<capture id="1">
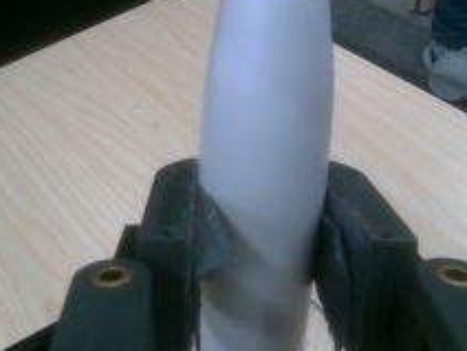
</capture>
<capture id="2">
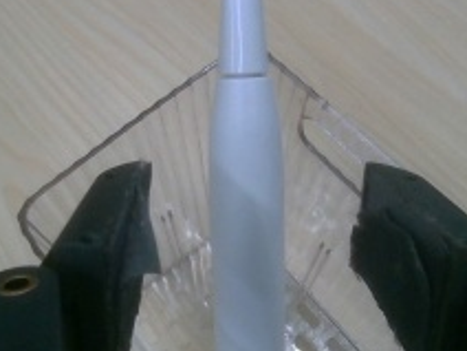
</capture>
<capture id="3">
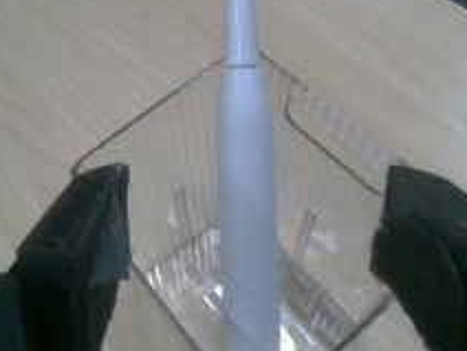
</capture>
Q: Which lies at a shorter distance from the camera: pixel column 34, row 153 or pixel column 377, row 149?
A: Pixel column 377, row 149
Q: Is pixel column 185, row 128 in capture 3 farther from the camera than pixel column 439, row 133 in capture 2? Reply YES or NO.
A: NO
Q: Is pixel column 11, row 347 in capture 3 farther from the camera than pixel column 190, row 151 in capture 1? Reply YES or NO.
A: NO
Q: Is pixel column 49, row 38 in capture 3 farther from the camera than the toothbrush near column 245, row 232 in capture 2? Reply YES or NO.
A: YES
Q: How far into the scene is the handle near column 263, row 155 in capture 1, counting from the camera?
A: About 8.2 cm
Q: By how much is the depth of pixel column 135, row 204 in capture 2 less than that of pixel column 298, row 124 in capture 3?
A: 10.8 cm
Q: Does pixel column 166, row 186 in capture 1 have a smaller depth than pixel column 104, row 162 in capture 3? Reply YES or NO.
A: YES
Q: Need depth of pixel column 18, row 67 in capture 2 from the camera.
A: About 29.7 cm
